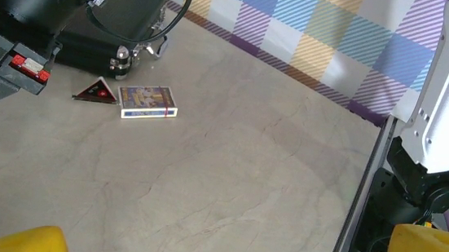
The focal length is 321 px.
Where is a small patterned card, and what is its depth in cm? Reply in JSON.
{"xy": [148, 101], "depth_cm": 51.4}
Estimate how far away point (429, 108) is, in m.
0.339
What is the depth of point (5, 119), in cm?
43.6
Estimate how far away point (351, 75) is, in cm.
74.3
